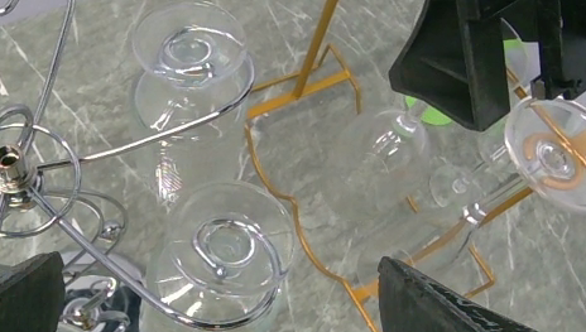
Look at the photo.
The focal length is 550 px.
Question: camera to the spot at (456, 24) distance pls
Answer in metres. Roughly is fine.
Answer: 0.26 metres.

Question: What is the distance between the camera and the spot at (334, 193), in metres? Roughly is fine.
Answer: 0.65 metres.

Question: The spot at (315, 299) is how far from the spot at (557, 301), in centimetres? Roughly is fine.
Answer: 29 centimetres.

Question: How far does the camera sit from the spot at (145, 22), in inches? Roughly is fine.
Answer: 11 inches.

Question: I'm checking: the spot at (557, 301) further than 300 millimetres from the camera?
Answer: Yes.

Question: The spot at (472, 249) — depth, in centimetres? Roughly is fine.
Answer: 65 centimetres.

